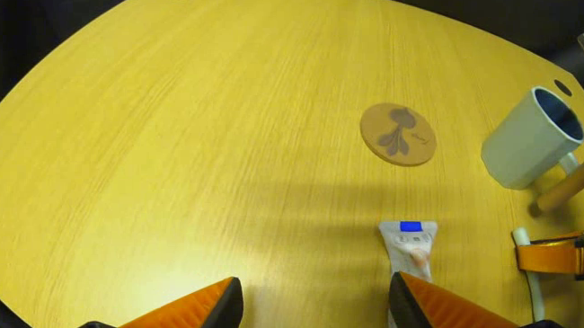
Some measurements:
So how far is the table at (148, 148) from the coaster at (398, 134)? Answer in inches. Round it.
10 inches
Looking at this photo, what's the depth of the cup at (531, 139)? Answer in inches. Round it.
7 inches
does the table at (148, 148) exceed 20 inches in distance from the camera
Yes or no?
no
